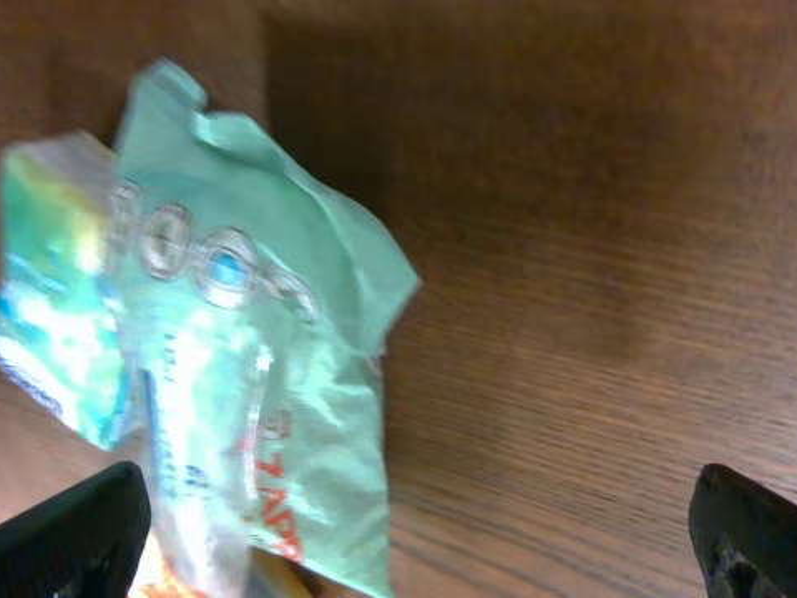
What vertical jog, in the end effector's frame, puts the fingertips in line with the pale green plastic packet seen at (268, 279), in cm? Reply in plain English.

The TCP, moving up or down in the end effector's frame to center on the pale green plastic packet seen at (268, 279), needs to go 3.6cm up.

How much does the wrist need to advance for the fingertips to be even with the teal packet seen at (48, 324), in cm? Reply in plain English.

In the gripper's forward direction, the gap from the tips to the teal packet seen at (48, 324) measures 4.9cm.

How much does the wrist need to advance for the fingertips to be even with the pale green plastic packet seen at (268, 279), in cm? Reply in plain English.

In the gripper's forward direction, the gap from the tips to the pale green plastic packet seen at (268, 279) measures 1.3cm.

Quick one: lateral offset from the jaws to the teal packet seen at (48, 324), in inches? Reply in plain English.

Taken left-right from the claw, the teal packet seen at (48, 324) is located 3.7in to the left.

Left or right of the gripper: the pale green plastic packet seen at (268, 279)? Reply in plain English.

The lateral correction needed for the pale green plastic packet seen at (268, 279) is to the left.

